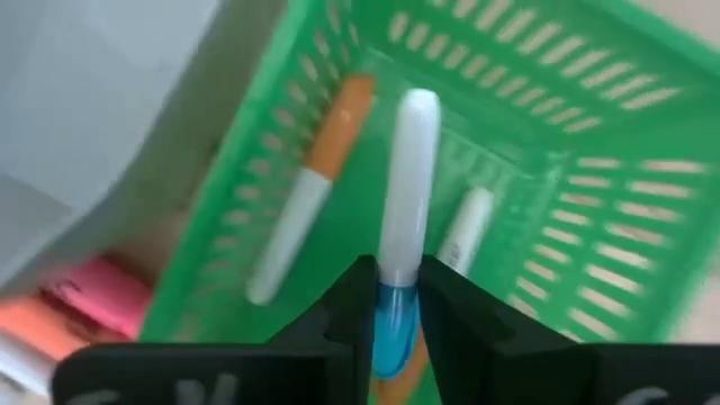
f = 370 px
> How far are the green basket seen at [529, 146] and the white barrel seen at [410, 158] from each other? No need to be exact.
The Euclidean distance from the green basket seen at [529, 146] to the white barrel seen at [410, 158] measures 7 centimetres.
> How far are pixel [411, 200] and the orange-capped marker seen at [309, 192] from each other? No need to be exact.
The Euclidean distance from pixel [411, 200] to the orange-capped marker seen at [309, 192] measures 4 centimetres.
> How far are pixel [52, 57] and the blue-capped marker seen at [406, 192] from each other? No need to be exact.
The Euclidean distance from pixel [52, 57] to the blue-capped marker seen at [406, 192] measures 12 centimetres.
